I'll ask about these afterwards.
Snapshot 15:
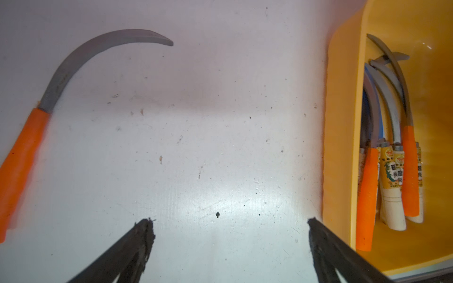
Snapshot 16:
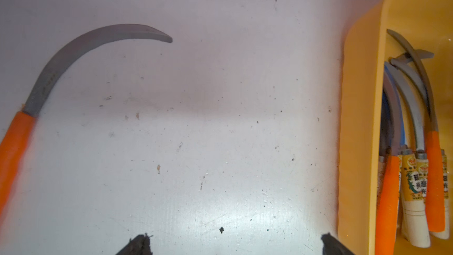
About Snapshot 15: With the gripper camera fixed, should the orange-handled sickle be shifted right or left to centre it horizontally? right
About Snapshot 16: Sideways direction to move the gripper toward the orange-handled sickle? left
